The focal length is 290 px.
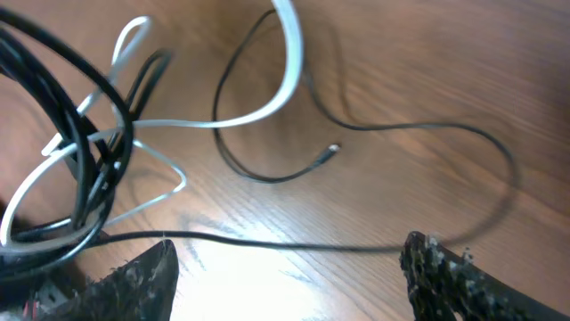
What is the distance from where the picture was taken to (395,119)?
0.332 metres

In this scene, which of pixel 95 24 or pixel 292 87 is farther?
pixel 95 24

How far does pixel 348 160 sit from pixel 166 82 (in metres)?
0.285

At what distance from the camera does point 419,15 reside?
0.344m

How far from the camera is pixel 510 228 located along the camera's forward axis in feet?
0.943

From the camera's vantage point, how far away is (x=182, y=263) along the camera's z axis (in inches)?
14.64

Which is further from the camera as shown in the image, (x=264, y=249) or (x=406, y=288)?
(x=264, y=249)

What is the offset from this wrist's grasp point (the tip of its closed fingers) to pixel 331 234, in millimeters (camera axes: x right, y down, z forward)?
(57, 51, 236)

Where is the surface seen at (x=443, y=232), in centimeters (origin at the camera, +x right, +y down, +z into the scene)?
(16.9, 7.7, 30.2)

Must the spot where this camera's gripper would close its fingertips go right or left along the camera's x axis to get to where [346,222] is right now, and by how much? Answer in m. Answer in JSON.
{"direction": "right", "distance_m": 0.073}

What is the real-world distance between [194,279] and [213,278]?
0.026 meters

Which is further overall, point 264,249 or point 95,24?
point 95,24

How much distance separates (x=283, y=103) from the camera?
369 millimetres

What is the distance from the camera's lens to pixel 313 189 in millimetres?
344

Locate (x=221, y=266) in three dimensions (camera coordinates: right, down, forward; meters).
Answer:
(-0.076, 0.132, 0.358)

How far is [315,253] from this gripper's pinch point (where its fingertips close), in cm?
25.1

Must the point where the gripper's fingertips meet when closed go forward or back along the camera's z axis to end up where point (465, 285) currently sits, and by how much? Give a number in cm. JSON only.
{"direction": "back", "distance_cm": 2.9}

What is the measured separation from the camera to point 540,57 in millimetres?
305

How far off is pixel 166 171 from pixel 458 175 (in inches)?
14.19

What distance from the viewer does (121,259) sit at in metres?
0.396

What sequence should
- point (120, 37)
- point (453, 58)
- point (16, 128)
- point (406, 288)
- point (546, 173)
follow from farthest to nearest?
point (16, 128), point (120, 37), point (453, 58), point (546, 173), point (406, 288)

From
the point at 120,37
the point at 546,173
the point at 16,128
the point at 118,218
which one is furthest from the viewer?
the point at 16,128

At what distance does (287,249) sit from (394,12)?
315 mm

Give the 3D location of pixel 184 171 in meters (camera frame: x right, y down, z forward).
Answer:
(-0.132, 0.017, 0.391)

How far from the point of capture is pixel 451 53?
1.075 ft

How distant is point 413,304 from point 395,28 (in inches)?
13.85

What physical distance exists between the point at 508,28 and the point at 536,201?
7.45 inches
